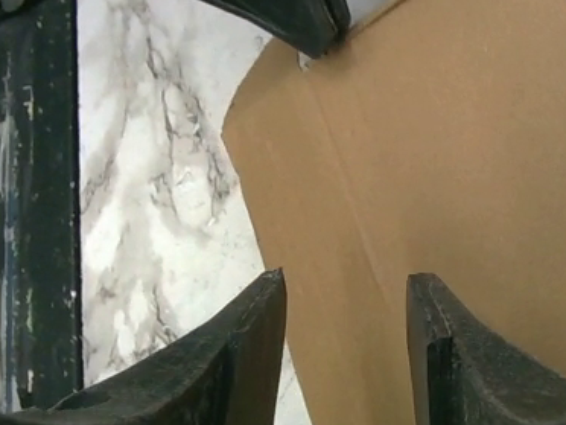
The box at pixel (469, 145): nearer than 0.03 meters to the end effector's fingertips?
no

